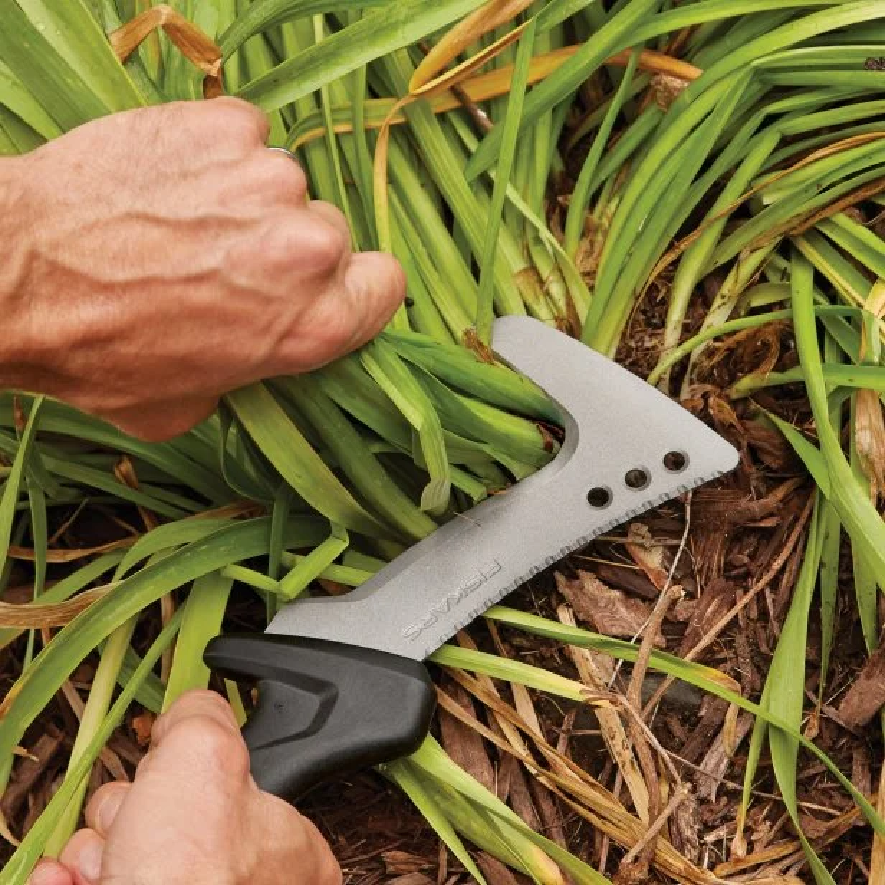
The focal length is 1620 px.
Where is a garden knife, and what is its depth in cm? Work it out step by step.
Location: (459, 571)
Endpoints: (252, 760), (657, 390)
Apparent size = sqrt((657 - 252)^2 + (760 - 390)^2) = 549 px
Physical size: about 17.6 cm
Depth = focal length * physical size / apparent size = 1620 * 17.6 / 549 = 51.9 cm
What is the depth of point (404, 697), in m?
0.51
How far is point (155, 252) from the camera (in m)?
0.45
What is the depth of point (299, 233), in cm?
44.8
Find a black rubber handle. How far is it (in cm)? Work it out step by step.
Location: (323, 706)
Endpoints: (206, 663), (430, 720)
Apparent size = sqrt((430 - 206)^2 + (720 - 663)^2) = 231 px
Physical size: about 7.2 cm
Depth = focal length * physical size / apparent size = 1620 * 7.2 / 231 = 50.5 cm
